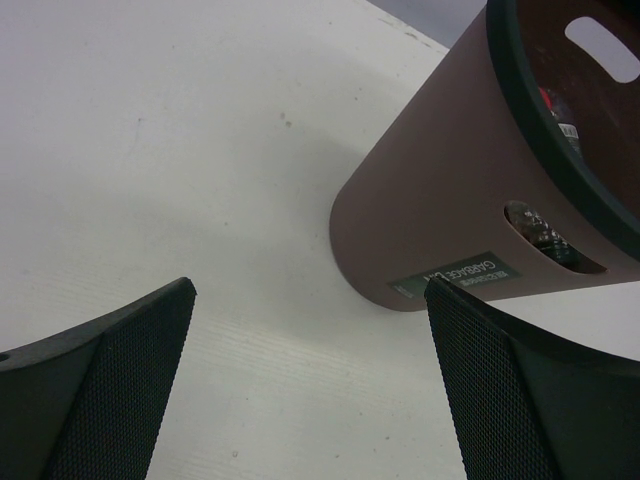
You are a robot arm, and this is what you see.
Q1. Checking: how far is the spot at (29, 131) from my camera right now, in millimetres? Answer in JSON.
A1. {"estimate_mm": 310}

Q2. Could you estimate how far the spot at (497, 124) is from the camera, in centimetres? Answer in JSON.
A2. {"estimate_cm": 17.3}

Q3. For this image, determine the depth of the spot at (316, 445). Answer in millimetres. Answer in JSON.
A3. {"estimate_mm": 320}

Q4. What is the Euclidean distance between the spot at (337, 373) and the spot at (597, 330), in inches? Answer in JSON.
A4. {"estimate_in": 14.1}

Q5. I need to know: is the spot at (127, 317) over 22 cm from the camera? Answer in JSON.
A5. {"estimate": false}

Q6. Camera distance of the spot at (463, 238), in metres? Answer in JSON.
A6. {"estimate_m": 0.224}

